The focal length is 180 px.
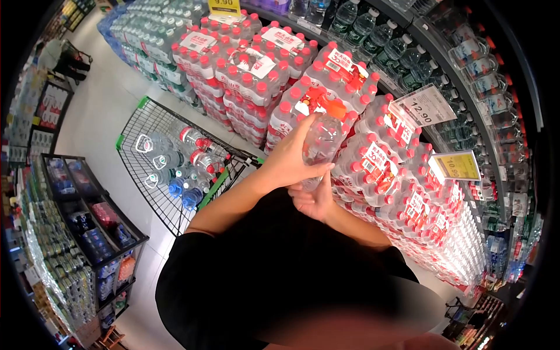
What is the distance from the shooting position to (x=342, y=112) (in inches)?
10.78

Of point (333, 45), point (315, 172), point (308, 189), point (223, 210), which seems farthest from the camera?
point (333, 45)

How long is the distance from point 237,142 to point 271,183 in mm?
1217

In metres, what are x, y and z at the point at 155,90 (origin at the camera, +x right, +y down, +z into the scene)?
(-1.387, -0.966, 1.592)

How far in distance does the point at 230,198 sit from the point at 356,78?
51.8cm

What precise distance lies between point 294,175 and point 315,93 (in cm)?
32.4

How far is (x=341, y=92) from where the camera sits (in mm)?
556

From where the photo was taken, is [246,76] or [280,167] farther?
[246,76]

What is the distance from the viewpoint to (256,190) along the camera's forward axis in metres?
0.32

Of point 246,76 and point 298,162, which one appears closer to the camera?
point 298,162

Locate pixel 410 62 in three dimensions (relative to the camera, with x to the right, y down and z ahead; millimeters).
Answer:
(496, -400, 414)

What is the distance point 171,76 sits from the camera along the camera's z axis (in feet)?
2.50

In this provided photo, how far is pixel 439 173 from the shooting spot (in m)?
0.52

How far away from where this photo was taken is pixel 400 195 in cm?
55.7

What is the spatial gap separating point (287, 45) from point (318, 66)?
170mm

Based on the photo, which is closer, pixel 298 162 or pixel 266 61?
pixel 298 162

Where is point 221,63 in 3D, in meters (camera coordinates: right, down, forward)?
(-0.186, -0.385, 0.528)

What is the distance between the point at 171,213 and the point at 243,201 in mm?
659

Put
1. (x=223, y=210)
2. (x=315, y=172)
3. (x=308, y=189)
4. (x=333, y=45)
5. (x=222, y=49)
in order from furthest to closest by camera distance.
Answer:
(x=222, y=49), (x=333, y=45), (x=308, y=189), (x=223, y=210), (x=315, y=172)

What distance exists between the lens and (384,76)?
515mm

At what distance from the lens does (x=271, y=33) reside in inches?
20.93

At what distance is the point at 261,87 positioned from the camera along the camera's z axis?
53.9cm

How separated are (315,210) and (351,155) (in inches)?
10.85
